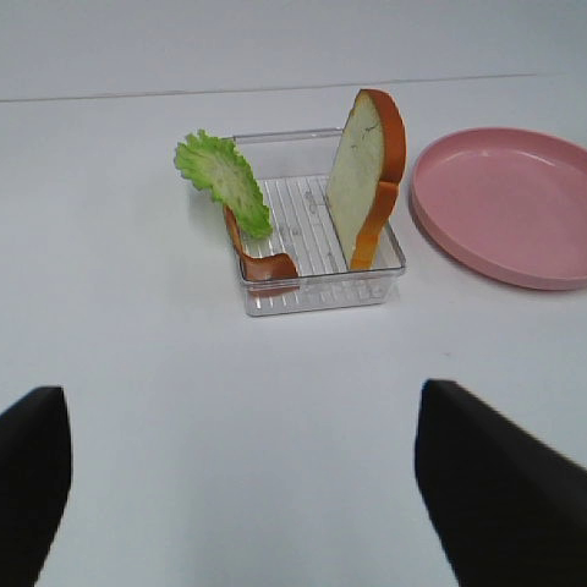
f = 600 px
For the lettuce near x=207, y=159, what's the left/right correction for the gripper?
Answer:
0.9 in to the left or so.
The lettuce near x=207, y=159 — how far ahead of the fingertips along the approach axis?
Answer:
17.1 in or so.
